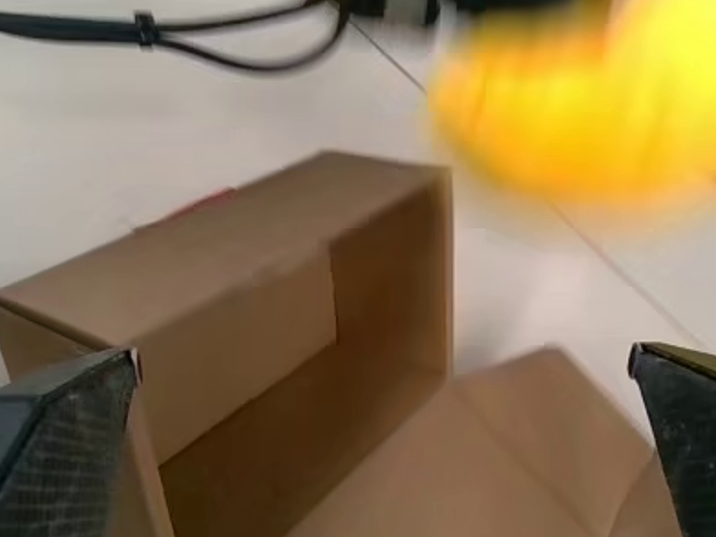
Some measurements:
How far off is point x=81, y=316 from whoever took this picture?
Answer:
17.4 centimeters.
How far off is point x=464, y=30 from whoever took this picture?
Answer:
20.4 centimeters.
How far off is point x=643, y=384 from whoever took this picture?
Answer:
10.2 centimeters.
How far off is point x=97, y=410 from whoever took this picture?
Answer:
8.8 centimeters.
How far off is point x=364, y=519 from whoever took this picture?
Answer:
24.7 centimeters.
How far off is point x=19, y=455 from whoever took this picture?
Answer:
6.6 centimeters.
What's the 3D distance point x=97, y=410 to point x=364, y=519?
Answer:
17.7 centimeters.
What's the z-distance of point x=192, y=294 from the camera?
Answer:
19.2 centimeters.
